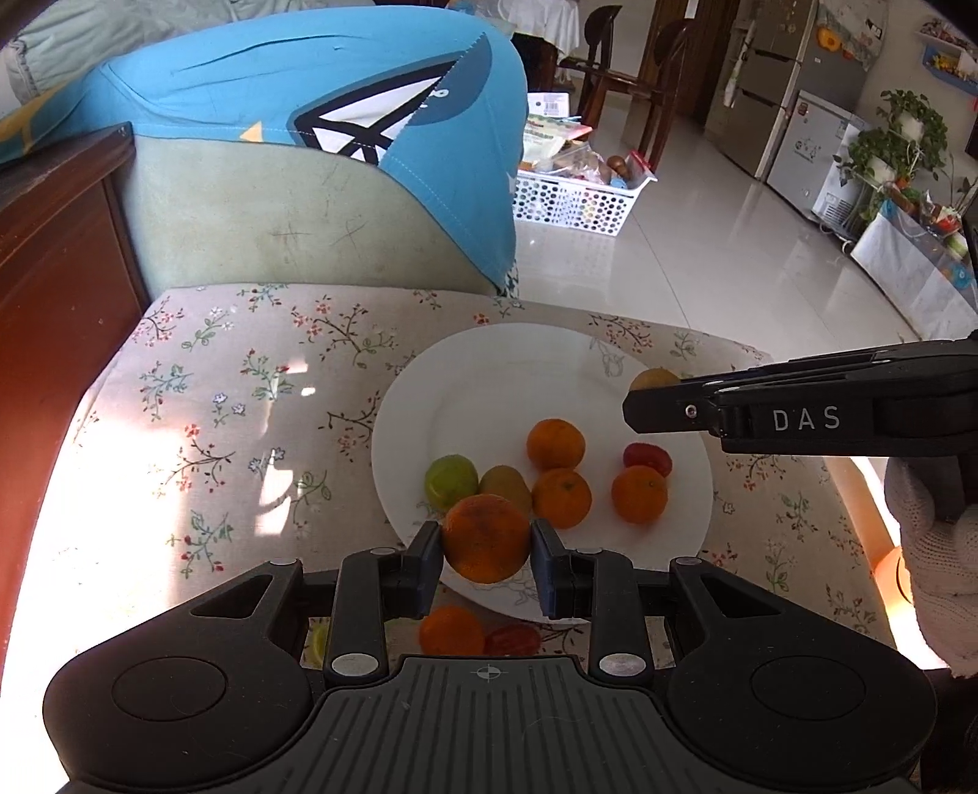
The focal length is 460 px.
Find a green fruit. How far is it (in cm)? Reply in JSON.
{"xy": [451, 481], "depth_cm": 21.7}
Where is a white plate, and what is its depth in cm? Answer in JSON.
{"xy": [489, 379], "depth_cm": 29.5}
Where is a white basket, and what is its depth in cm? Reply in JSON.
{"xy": [575, 196], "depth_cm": 109.1}
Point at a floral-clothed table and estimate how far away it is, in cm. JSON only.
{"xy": [245, 391], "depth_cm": 26.7}
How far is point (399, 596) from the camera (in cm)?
10.3
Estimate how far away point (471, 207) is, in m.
0.29
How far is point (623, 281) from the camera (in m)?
1.07
